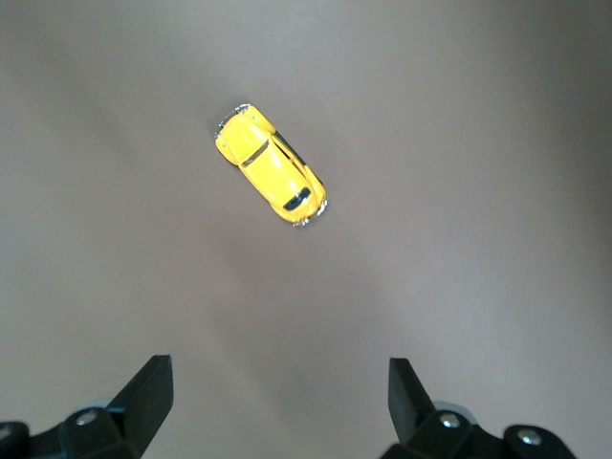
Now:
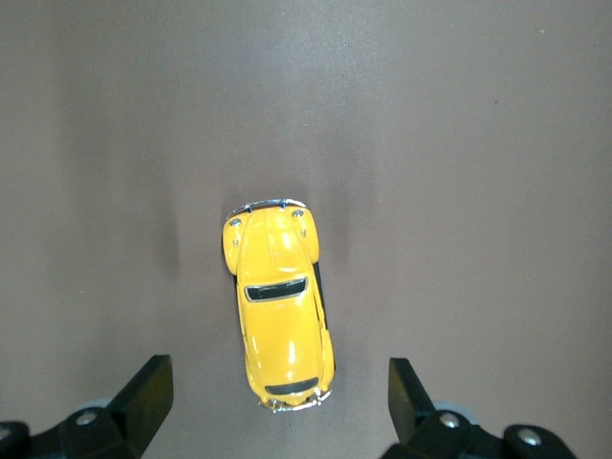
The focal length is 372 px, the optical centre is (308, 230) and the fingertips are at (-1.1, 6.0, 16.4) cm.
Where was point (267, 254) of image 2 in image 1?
[241, 140]
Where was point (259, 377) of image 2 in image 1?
[277, 204]
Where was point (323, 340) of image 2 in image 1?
[300, 167]
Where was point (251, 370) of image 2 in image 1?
[271, 203]
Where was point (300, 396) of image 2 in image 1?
[308, 204]
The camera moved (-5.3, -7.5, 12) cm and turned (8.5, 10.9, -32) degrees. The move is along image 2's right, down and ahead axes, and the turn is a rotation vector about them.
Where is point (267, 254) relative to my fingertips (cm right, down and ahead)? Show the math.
Match in image 1: (241, 140)
Lens distortion: small
Without the rotation = (241, 140) rotated by (-8.5, -10.9, 32) degrees = (216, 151)
Disparity in y = 151 - 254 = -103 px
Pixels from centre = 151 - 230 = -79 px
Depth = (focal length * move down - pixels from centre * move ahead) / disparity = (372 * (-7.5) - (-79) * 12) / (-103) = (-2790 - (-948)) / (-103) = -1842 / (-103) = 17.9 cm
Right of the camera = (x - centre x) * depth / focal length = (267 - 308) * 17.9 / 372 = -2.0 cm
Down from the camera = (y - centre y) * depth / focal length = (254 - 230) * 17.9 / 372 = 1.2 cm
From the fingertips = (right, down, depth) - fingertips = (-2.0, 1.2, 17.9) - (-1.1, 6.0, 16.4) = (-0.9, -4.8, 1.5) cm
If I closed now, would that point be between the fingertips? no
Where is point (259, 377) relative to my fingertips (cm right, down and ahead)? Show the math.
Match in image 1: (277, 204)
Lens distortion: small
Without the rotation = (277, 204) rotated by (-8.5, -10.9, 32) degrees = (212, 224)
Disparity in y = 224 - 377 = -153 px
Pixels from centre = 224 - 230 = -6 px
Depth = (focal length * move down - pixels from centre * move ahead) / disparity = (372 * (-7.5) - (-6) * 12) / (-153) = (-2790 - (-72)) / (-153) = -2718 / (-153) = 17.8 cm
Right of the camera = (x - centre x) * depth / focal length = (259 - 308) * 17.8 / 372 = -2.3 cm
Down from the camera = (y - centre y) * depth / focal length = (377 - 230) * 17.8 / 372 = 7.0 cm
From the fingertips = (right, down, depth) - fingertips = (-2.3, 7.0, 17.8) - (-1.1, 6.0, 16.4) = (-1.2, 1.0, 1.4) cm
If I closed now, would that point be between the fingertips? maybe
